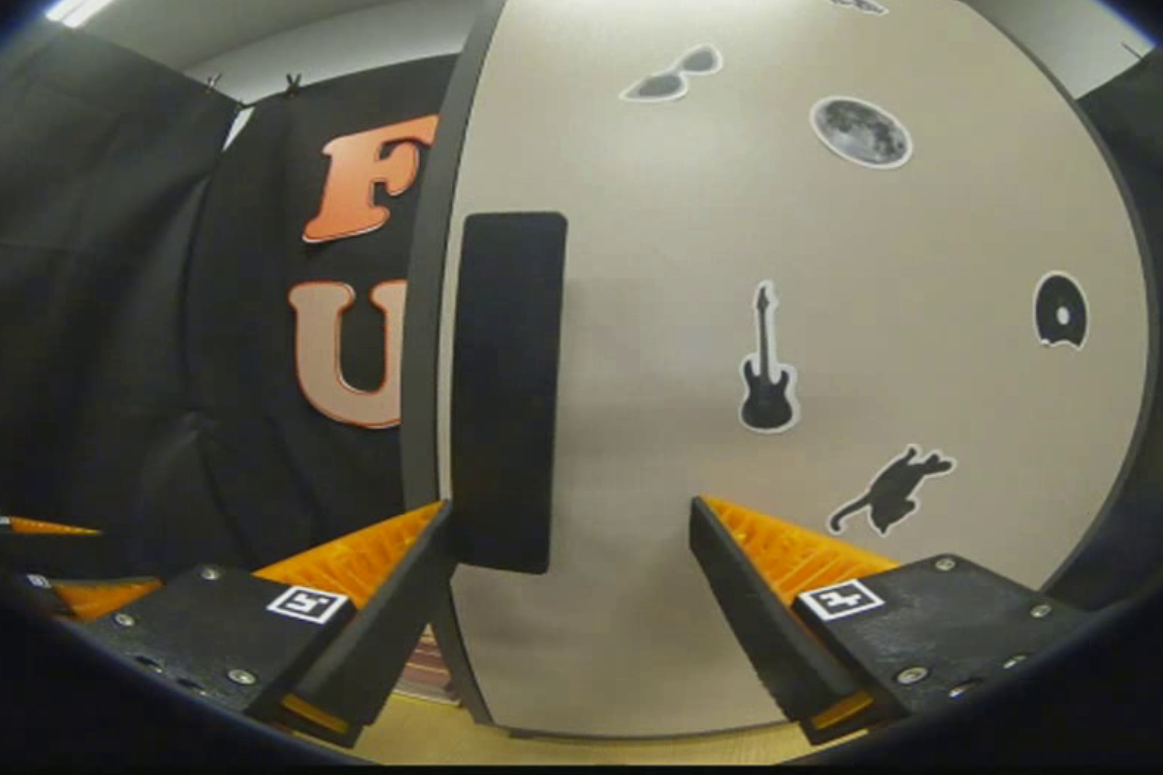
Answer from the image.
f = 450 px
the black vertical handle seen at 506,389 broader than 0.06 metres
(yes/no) no
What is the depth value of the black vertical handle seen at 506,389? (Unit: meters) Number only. 0.146
